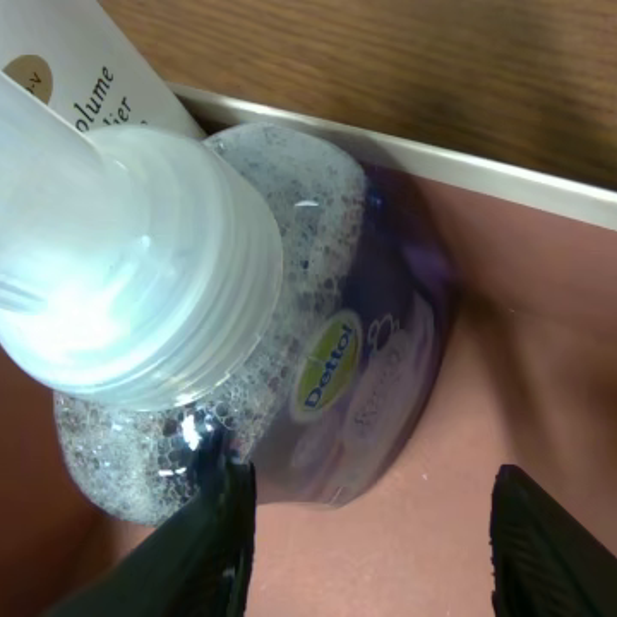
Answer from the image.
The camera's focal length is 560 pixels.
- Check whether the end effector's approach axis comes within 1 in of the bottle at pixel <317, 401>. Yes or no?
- Yes
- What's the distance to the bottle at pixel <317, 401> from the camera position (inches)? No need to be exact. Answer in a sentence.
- I'd say 4 in.
